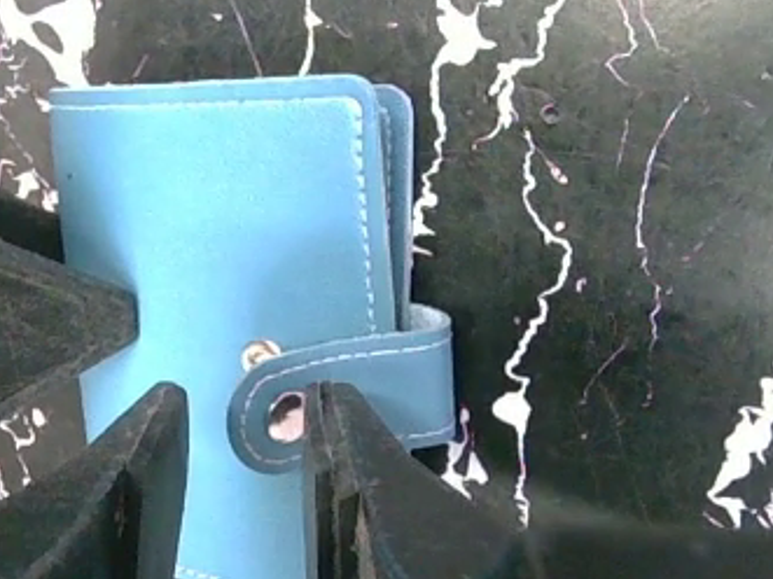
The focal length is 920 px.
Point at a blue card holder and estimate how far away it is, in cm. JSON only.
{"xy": [248, 204], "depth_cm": 16.6}
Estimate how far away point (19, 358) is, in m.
0.168
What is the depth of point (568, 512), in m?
0.174
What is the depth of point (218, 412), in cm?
18.1
